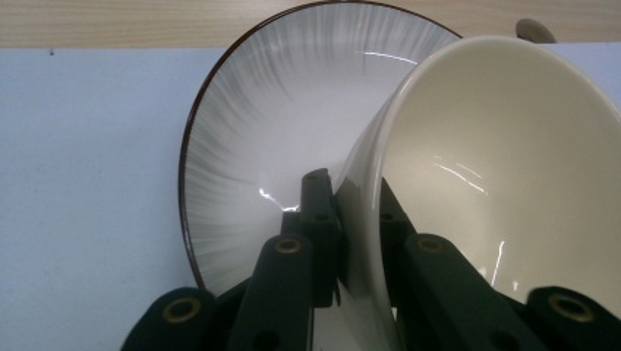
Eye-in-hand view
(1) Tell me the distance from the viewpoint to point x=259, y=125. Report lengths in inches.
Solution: approximately 5.4 in
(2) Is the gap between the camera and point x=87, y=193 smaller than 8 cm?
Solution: no
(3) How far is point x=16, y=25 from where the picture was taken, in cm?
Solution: approximately 15.5 cm
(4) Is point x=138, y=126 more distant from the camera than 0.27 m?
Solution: no
